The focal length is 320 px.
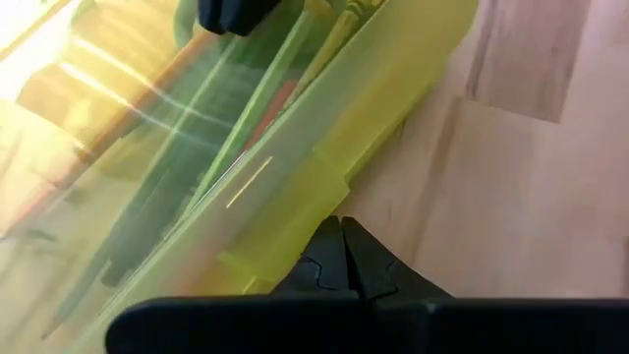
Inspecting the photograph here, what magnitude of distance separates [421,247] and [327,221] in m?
0.054

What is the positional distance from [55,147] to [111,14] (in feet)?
0.295

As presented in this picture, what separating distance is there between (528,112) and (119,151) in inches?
8.14

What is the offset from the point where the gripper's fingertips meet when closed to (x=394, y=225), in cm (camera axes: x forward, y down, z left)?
(2.9, 0.1, -2.4)

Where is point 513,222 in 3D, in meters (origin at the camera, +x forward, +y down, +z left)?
(0.133, 0.018, -0.083)

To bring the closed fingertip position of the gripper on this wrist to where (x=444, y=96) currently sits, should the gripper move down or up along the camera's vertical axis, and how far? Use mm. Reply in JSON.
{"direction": "up", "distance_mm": 60}

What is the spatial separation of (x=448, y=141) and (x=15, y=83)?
25.4cm

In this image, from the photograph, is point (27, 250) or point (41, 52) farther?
point (41, 52)

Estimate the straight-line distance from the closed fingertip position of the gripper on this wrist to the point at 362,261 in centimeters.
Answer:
3.5

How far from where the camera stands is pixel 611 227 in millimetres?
126

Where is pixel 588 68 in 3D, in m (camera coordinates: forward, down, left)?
(0.150, -0.053, -0.130)

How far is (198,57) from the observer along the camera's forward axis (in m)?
0.176

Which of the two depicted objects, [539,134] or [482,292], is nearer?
[482,292]

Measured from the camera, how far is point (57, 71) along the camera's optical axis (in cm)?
19.0

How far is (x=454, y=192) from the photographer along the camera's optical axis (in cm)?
14.0

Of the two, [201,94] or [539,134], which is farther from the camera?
[201,94]

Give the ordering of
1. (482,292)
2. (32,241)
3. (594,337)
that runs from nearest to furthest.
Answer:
(594,337), (482,292), (32,241)

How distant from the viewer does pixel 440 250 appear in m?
0.132

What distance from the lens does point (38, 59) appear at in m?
0.195

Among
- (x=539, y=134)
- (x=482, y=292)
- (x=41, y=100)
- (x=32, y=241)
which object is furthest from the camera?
(x=41, y=100)

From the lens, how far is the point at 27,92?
190 mm

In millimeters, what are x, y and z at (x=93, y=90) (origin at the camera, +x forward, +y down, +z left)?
(183, -51, 129)

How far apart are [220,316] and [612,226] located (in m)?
0.159

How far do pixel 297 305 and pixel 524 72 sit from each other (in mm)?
172

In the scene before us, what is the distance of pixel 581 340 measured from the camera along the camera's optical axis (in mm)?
36

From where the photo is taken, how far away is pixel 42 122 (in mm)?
182

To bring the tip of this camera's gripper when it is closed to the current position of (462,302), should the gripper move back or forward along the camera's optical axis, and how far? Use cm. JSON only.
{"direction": "back", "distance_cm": 7.4}
